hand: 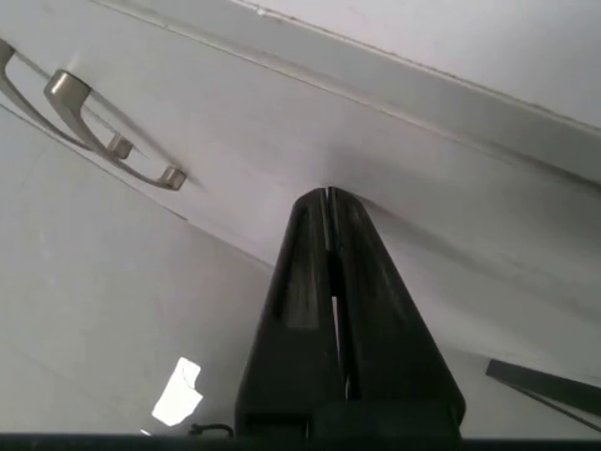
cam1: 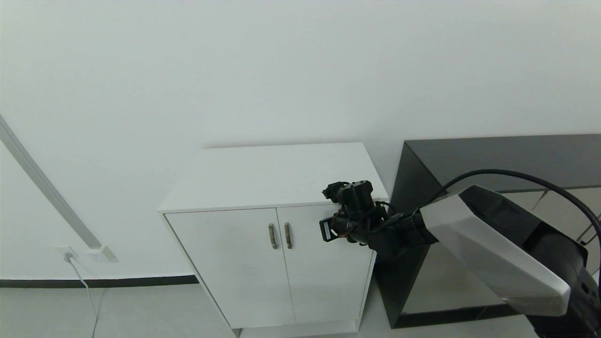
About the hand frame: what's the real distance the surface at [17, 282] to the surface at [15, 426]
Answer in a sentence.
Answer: The direct distance between the surface at [17, 282] and the surface at [15, 426] works out to 13.6 inches.
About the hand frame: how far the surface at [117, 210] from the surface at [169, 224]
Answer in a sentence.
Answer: The surface at [117, 210] and the surface at [169, 224] sit about 6.1 inches from each other.
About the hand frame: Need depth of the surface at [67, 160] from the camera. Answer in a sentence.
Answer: The range from the camera to the surface at [67, 160] is 43.5 inches.
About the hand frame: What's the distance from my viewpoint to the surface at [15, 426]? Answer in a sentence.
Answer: From the lens, the surface at [15, 426] is about 37.5 inches away.
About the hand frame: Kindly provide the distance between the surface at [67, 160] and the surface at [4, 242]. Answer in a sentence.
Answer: The segment joining the surface at [67, 160] and the surface at [4, 242] has a length of 10.7 inches.
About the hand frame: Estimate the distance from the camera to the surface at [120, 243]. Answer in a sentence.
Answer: The distance between the lens and the surface at [120, 243] is 40.3 inches.
